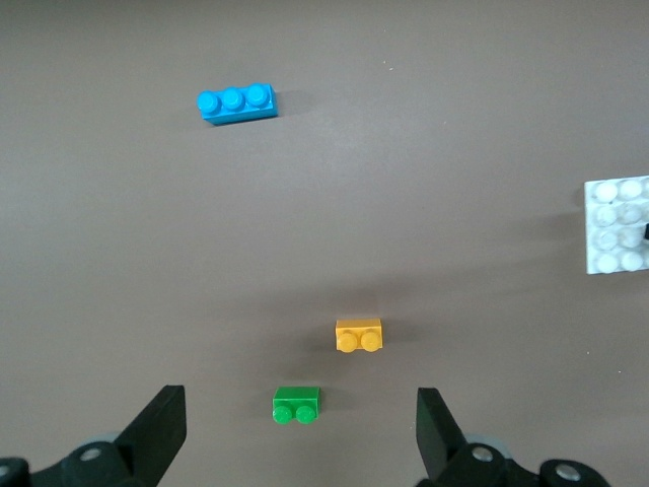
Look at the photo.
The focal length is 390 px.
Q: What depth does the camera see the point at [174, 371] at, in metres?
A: 0.592 m.
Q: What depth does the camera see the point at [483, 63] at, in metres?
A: 0.512 m.
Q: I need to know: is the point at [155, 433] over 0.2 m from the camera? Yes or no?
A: No.
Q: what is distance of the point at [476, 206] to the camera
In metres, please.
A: 0.538 m.
